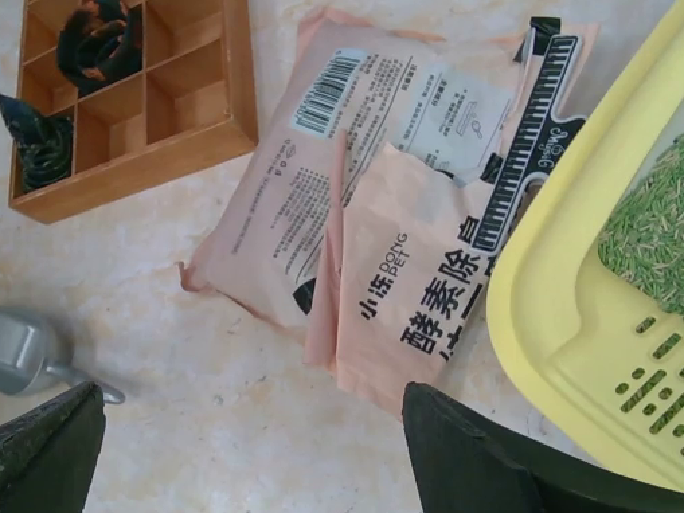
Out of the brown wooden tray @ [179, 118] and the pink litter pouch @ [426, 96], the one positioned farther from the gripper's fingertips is the brown wooden tray.
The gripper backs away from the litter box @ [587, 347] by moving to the left.
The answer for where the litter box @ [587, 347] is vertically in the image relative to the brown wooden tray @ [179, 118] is down.
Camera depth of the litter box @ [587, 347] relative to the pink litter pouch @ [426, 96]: closer.
